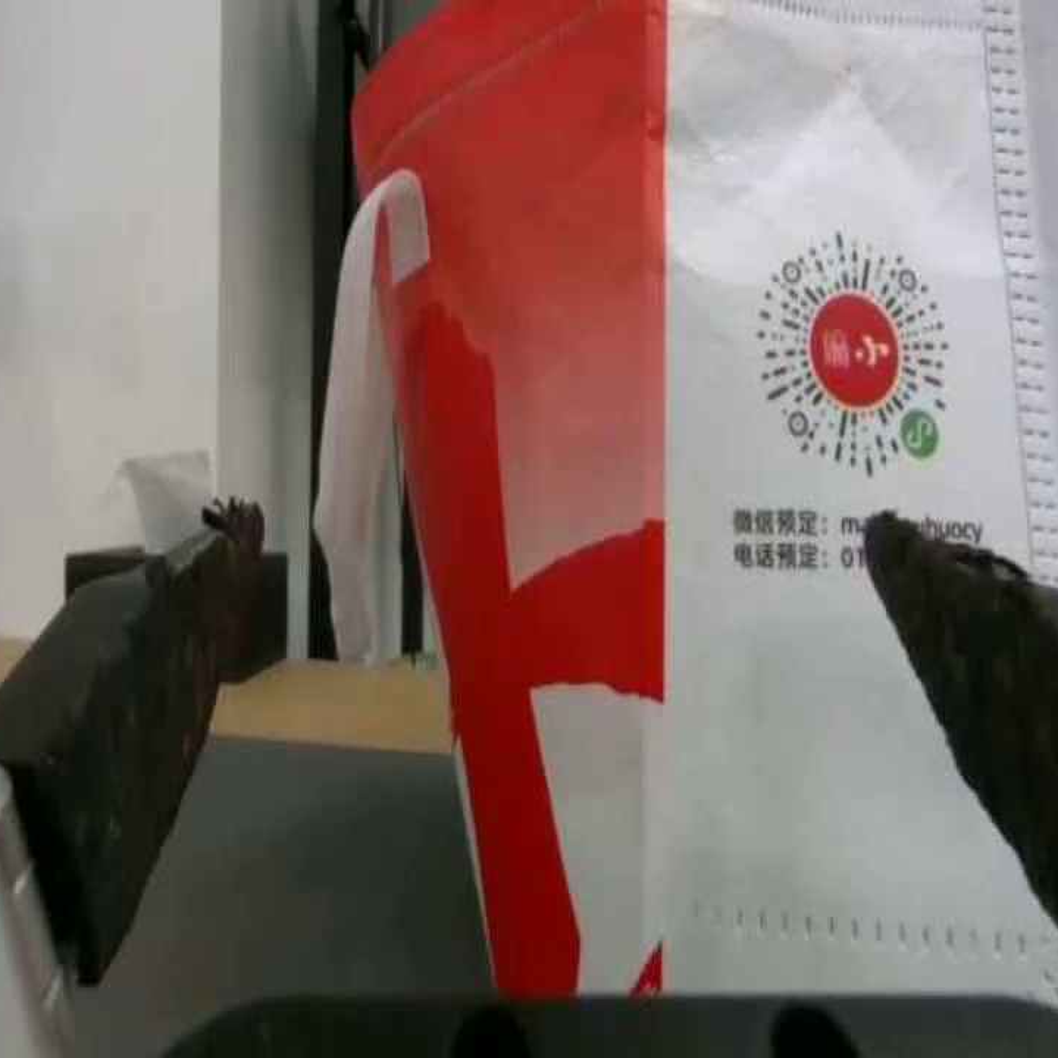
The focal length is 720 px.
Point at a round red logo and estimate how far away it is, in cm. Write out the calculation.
Position in the image: (853, 350)
Edge pixels: (810, 350), (900, 350)
Size in pixels = 900 - 810 = 90 px
Real size ≈ 2.2 cm
Depth = focal length · real size / size in pixels = 720 · 2.2 / 90 = 17.6 cm
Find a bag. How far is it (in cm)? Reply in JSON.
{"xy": [691, 299], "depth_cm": 18.0}
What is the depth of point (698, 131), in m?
0.186
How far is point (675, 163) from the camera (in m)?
0.185
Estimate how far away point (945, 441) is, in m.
0.173
